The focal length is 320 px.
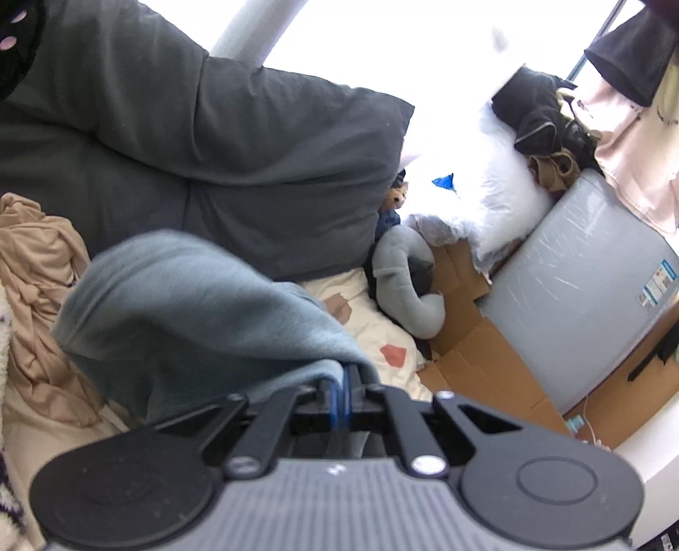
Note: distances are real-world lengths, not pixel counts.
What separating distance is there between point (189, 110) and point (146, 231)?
0.583 ft

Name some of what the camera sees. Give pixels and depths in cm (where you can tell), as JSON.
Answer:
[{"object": "dark grey duvet", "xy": [190, 161], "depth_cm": 37.1}, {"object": "grey panel", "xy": [585, 296], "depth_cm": 58.1}, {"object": "grey neck pillow", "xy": [403, 287], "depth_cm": 65.3}, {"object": "tan garment", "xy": [34, 296]}, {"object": "small sticker", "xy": [655, 286]}, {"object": "cardboard", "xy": [471, 355], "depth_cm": 79.6}]

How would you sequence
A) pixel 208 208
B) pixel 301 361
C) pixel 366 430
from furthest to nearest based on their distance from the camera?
pixel 208 208
pixel 301 361
pixel 366 430

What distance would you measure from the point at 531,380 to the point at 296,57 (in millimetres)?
923

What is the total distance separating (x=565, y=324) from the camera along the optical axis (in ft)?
2.021

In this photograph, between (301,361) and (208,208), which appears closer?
(301,361)

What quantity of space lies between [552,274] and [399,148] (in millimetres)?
479

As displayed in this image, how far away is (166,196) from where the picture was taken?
0.385 metres

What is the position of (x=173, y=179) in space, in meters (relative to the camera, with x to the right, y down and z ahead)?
(-0.236, -0.176, 0.384)

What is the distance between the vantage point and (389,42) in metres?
0.557

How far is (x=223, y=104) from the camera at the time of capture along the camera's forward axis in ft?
1.132

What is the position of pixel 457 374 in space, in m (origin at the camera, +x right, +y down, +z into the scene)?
(0.334, 0.205, 0.817)

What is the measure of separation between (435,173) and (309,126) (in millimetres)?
506

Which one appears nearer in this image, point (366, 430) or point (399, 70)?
point (366, 430)

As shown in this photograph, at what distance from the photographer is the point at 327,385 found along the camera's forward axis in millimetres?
114

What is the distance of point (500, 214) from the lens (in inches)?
26.16

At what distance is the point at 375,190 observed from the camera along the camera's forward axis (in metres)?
0.613

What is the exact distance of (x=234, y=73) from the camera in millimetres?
337
